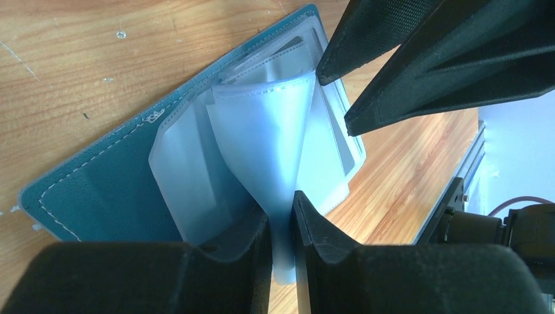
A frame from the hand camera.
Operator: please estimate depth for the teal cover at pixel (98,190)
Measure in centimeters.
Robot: 9.2 centimeters.
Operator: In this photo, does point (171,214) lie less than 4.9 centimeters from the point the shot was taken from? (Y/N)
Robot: N.
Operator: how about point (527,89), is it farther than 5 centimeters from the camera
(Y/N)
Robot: Y.
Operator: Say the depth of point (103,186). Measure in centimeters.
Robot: 9.3 centimeters.
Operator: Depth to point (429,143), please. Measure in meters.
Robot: 0.335 meters.
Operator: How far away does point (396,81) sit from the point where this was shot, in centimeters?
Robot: 10.4 centimeters.
